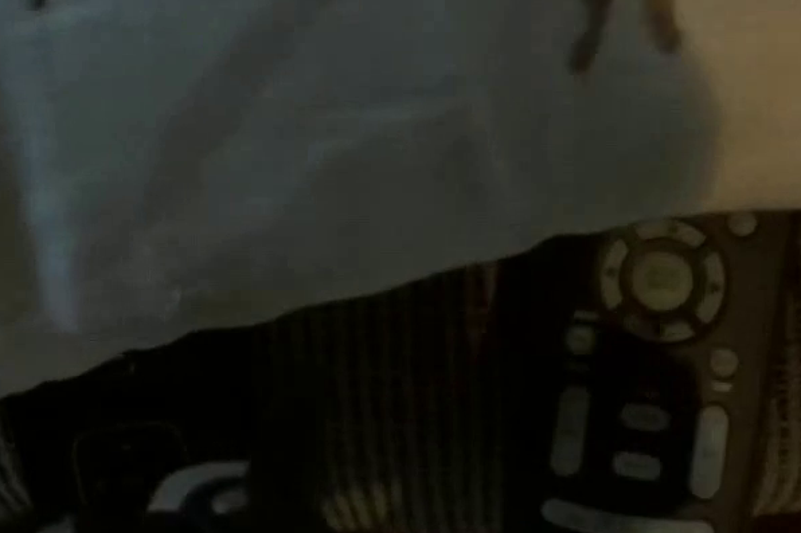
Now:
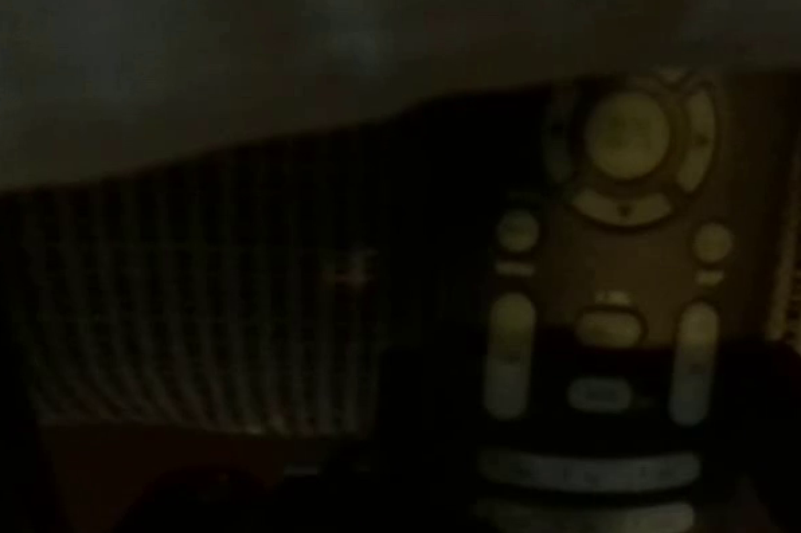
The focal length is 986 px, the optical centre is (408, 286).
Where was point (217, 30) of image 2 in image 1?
[448, 203]
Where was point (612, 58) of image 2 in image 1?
[651, 207]
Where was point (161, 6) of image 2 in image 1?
[423, 193]
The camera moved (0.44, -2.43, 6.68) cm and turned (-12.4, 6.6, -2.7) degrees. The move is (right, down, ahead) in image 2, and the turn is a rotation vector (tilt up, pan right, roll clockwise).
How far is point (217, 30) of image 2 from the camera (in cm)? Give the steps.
Match in image 1: (448, 203)
Lens distortion: small
With the camera's turn undone = (448, 203) rotated by (12.4, -6.6, 2.7) degrees = (342, -21)
Disparity in x = 342 - 217 = 125 px
Pixels from centre = 342 - 408 = -66 px
Depth = (focal length * move right - pixels from centre * move ahead) / disparity = (986 * 0.44 - (-66) * 6.68) / 125 = (433.84 - (-440.88)) / 125 = 874.72 / 125 = 7.0 cm
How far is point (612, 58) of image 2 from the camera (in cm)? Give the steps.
Match in image 1: (651, 207)
Lens distortion: small
With the camera's turn undone = (651, 207) rotated by (12.4, -6.6, 2.7) degrees = (549, -2)
Disparity in x = 549 - 612 = -63 px
Pixels from centre = 549 - 408 = 141 px
Depth = (focal length * move right - pixels from centre * move ahead) / disparity = (986 * 0.44 - 141 * 6.68) / (-63) = (433.84 - 941.88) / (-63) = -508.04 / (-63) = 8.1 cm
